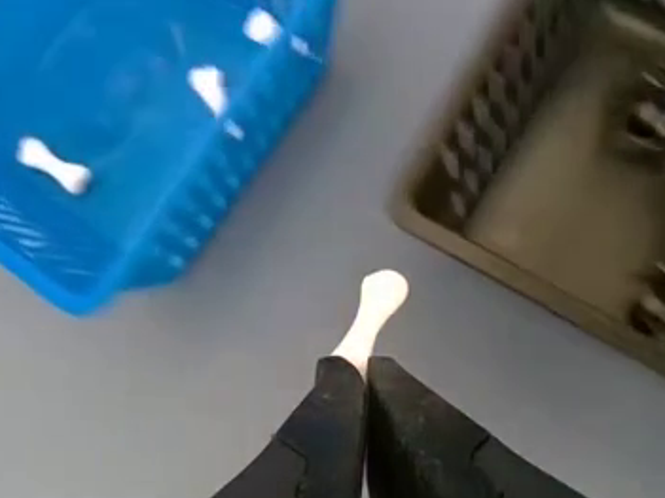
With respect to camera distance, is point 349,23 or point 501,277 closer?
point 501,277

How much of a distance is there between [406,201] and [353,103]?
75mm

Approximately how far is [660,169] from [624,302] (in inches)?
1.51

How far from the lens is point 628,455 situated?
161mm

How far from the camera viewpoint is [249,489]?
0.199ft

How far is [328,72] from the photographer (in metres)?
0.20

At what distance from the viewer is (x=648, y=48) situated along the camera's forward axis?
18.3 centimetres

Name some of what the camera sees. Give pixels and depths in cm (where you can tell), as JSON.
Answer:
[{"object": "small white bone", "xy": [376, 305]}, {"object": "blue tray", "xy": [31, 106], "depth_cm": 20.1}]

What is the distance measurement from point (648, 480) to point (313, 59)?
14.1cm

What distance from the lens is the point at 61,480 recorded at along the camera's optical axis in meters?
0.17

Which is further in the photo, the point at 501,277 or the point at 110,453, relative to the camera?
the point at 110,453

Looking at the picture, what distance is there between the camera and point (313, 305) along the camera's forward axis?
178 millimetres

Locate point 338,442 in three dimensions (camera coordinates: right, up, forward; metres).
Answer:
(0.001, -0.023, 0.072)

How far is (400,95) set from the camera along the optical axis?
0.19 metres

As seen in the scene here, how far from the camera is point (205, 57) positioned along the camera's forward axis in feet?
0.65

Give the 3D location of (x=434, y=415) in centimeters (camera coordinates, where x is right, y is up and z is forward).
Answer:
(1.3, -2.2, 8.0)

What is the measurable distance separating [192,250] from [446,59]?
0.10 m

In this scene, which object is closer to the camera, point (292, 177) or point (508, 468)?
point (508, 468)
